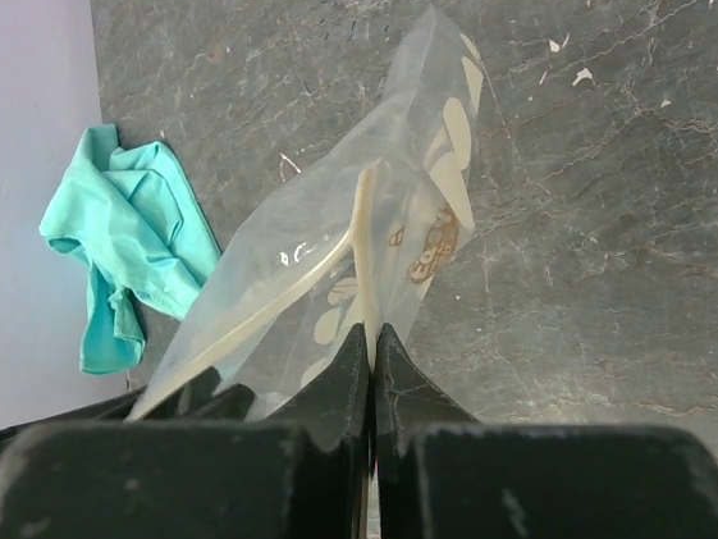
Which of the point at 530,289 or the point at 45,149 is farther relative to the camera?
the point at 45,149

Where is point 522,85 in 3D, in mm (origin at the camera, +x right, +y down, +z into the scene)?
(98, -110, 294)

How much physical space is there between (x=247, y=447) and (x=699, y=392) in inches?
11.48

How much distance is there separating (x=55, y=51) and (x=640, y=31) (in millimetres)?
722

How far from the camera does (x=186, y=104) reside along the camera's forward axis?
525mm

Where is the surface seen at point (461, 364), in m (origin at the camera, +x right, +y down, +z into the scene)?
(0.071, 0.066, 0.345)

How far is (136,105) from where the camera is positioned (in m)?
0.591

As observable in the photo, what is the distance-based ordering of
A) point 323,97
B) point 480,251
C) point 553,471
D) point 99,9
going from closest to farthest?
point 553,471 < point 480,251 < point 323,97 < point 99,9

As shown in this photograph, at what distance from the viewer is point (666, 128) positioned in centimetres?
24.9

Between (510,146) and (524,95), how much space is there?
31 millimetres

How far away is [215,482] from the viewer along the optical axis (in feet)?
0.106

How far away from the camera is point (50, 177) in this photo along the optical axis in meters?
0.686

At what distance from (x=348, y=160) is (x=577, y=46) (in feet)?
0.545

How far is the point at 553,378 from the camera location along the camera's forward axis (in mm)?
303

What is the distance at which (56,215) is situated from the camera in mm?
592

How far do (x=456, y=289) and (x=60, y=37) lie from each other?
670 mm

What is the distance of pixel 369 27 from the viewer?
1.190 ft

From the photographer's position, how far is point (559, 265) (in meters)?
0.292

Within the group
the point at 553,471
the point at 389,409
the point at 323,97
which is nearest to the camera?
the point at 553,471

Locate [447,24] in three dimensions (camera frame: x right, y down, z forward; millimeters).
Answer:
(57, -159, 321)

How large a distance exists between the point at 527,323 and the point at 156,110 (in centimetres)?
46.8

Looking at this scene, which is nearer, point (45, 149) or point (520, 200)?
point (520, 200)

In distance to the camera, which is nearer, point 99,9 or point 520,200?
point 520,200
